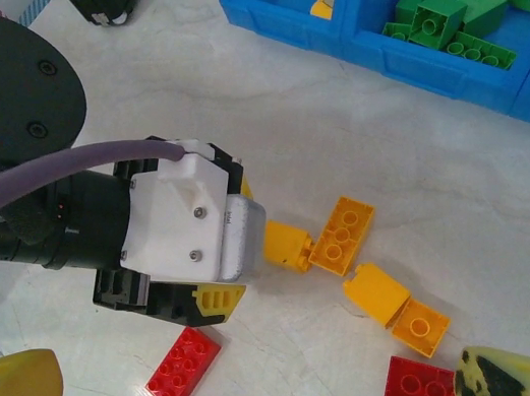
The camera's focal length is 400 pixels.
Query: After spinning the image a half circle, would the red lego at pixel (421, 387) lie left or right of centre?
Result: left
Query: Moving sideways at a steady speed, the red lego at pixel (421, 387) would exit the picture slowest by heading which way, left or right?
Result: left
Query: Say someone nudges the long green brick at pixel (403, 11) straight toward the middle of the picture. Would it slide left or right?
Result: left
